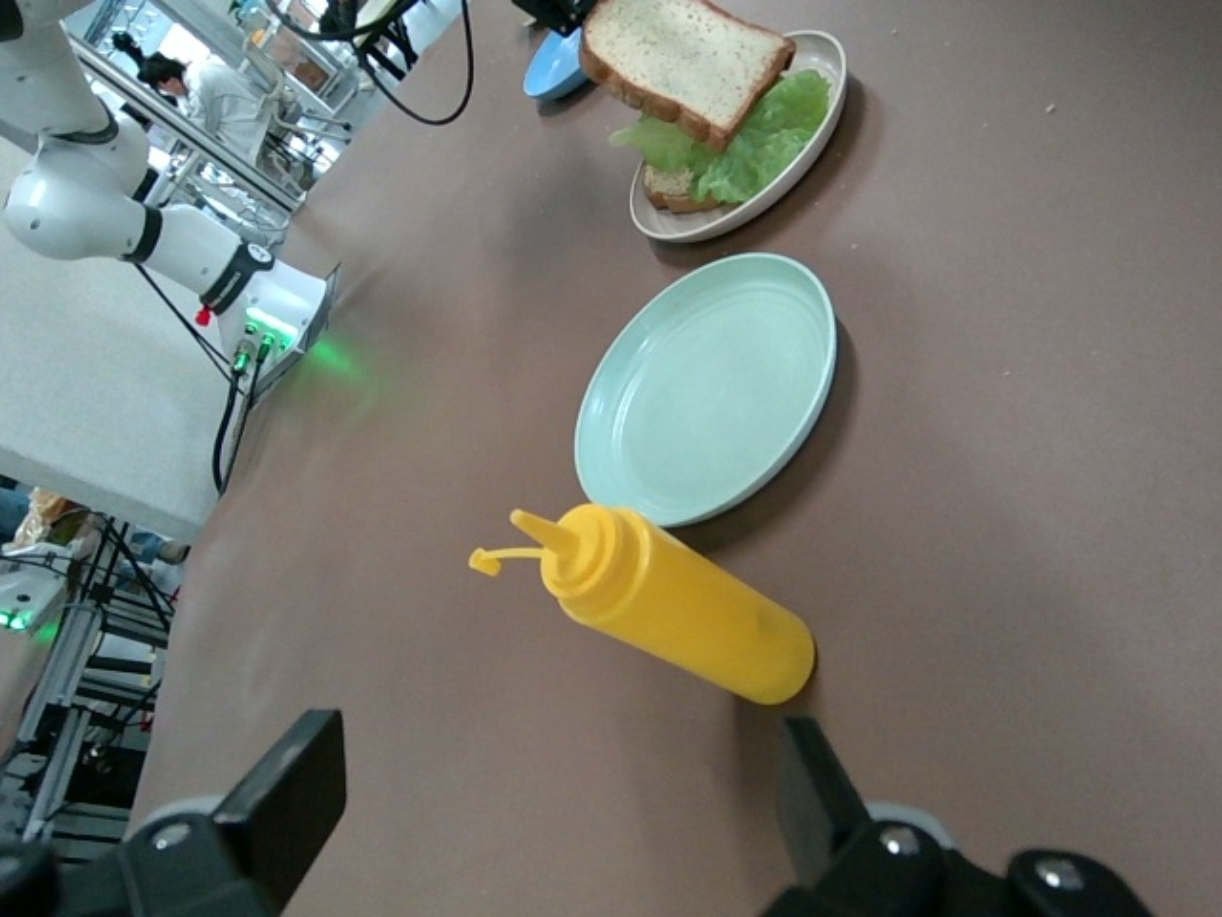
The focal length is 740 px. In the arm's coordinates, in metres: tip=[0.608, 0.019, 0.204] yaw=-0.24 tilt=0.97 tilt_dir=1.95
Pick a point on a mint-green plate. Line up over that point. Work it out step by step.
Mint-green plate: pixel (707, 392)
Where the gripper would land: (920, 837)
Offset right in the picture ≈ -0.072 m
Offset up in the picture ≈ 0.272 m
Picture right, in the arm's axes = (cos(yaw), sin(yaw)) = (cos(-0.24), sin(-0.24)) = (0.971, -0.238)
Picture up, in the arm's axes = (-sin(yaw), cos(yaw)) = (0.238, 0.971)
Move = offset right × picture right + offset up × picture up = -0.072 × (0.971, -0.238) + 0.272 × (0.238, 0.971) = (-0.005, 0.281) m
Goal = tip + move = (0.608, 0.019) + (-0.005, 0.281) = (0.603, 0.300) m
Length of the move = √((-0.005)² + 0.281²) = 0.281 m
Lined up already (within 0.02 m)? 0.281 ≥ 0.02, so no
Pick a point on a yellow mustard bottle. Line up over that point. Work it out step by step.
Yellow mustard bottle: pixel (621, 574)
Where the gripper would land: (920, 837)
Offset right in the picture ≈ -0.039 m
Offset up in the picture ≈ 0.079 m
Picture right, in the arm's axes = (cos(yaw), sin(yaw)) = (cos(-0.24), sin(-0.24)) = (0.971, -0.238)
Picture up, in the arm's axes = (-sin(yaw), cos(yaw)) = (0.238, 0.971)
Move = offset right × picture right + offset up × picture up = -0.039 × (0.971, -0.238) + 0.079 × (0.238, 0.971) = (-0.019, 0.086) m
Goal = tip + move = (0.608, 0.019) + (-0.019, 0.086) = (0.589, 0.105) m
Length of the move = √((-0.019)² + 0.086²) = 0.088 m
Lined up already (within 0.02 m)? 0.088 ≥ 0.02, so no
